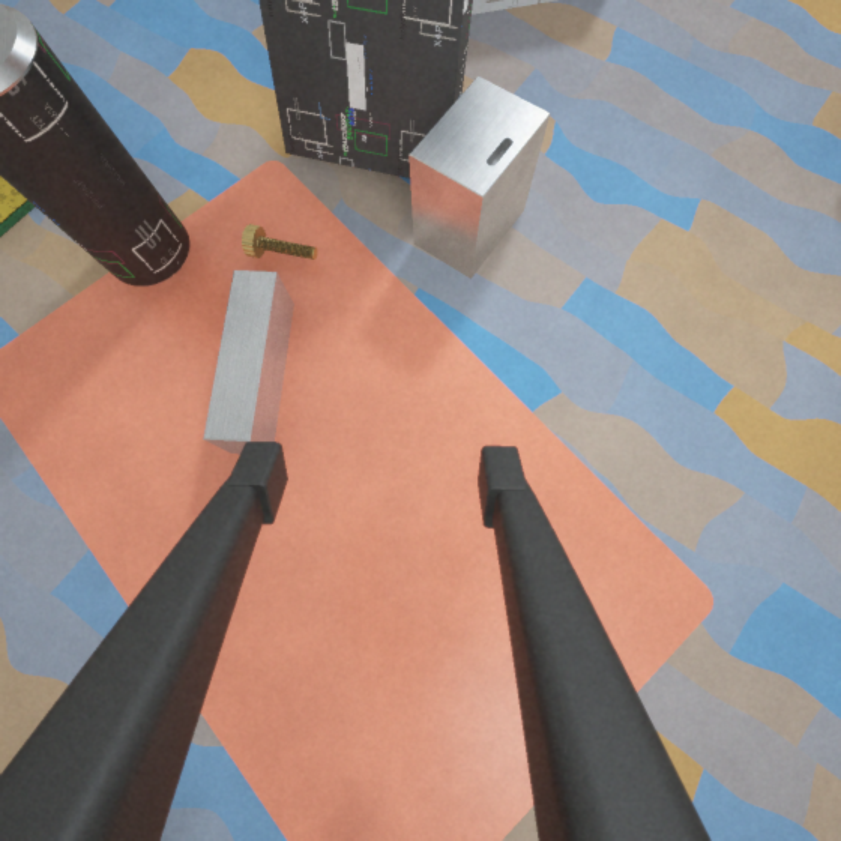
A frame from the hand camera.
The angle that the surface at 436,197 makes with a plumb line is 0 deg.
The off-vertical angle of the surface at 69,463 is 90 deg.
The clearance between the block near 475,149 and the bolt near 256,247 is 60 millimeters.
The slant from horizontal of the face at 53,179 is 90 deg.
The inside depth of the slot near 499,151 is 8 millimeters.
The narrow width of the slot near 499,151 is 6 millimeters.
